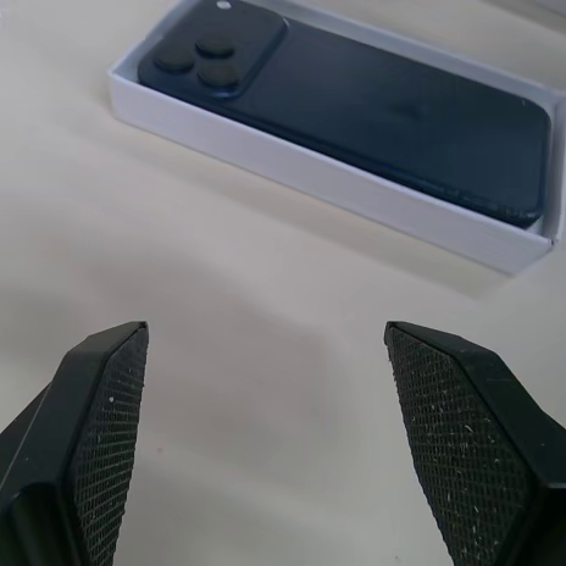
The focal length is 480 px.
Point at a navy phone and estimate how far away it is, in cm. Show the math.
Position in the image: (392, 139)
Endpoints: (166, 35), (546, 171)
Size in the image = √((546 - 166)² + (171 - 35)²) = 404 px
True size ≈ 15.2 cm
Distance from the camera = focal length · true size / size in the image = 480 · 15.2 / 404 = 18.1 cm
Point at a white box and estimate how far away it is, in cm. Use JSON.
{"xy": [506, 247], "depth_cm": 16.2}
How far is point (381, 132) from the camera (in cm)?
17.2
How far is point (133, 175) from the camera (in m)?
0.18
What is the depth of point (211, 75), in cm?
17.4
